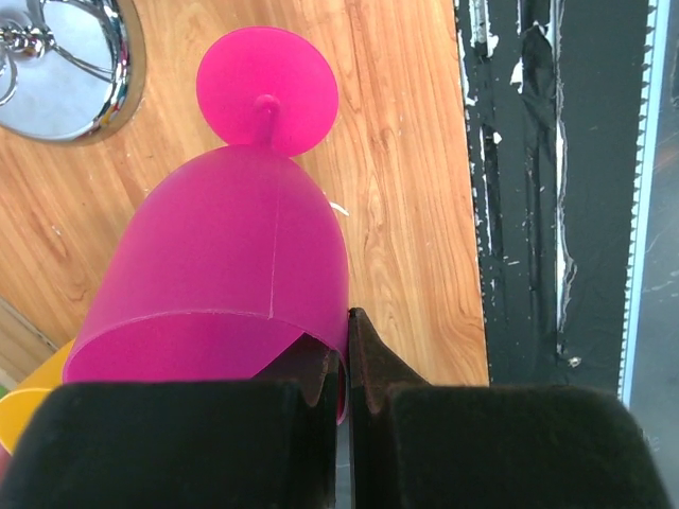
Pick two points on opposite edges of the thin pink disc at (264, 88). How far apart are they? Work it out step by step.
Real span ≈ 7.2 cm
Edges: (197, 74), (337, 104)
Apparent span = √((337 − 197)² + (104 − 74)²) = 143 px
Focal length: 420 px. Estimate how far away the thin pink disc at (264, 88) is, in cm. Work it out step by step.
Distance = focal length × real span / apparent span = 420 × 7.2 / 143 = 21.1 cm
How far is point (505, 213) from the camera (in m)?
0.32
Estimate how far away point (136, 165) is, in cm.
32.7
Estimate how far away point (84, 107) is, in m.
0.29
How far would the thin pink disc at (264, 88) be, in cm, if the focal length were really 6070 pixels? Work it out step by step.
Distance = focal length × real span / apparent span = 6070 × 7.2 / 143 = 305.6 cm
